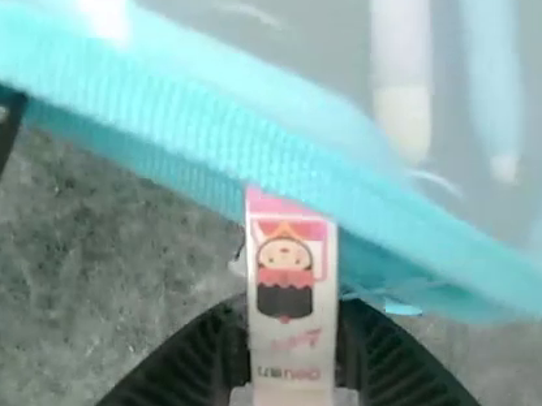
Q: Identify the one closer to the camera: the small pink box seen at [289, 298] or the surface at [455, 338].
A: That would be the small pink box seen at [289, 298].
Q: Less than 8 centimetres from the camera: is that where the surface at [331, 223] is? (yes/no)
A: no
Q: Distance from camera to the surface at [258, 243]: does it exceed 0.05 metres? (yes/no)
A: yes
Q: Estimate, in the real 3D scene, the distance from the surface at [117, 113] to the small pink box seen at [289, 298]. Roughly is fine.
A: About 5 centimetres.
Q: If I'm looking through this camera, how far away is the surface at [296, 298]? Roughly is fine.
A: Its depth is about 11 centimetres.
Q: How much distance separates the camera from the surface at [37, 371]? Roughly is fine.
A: I'd estimate 24 centimetres.
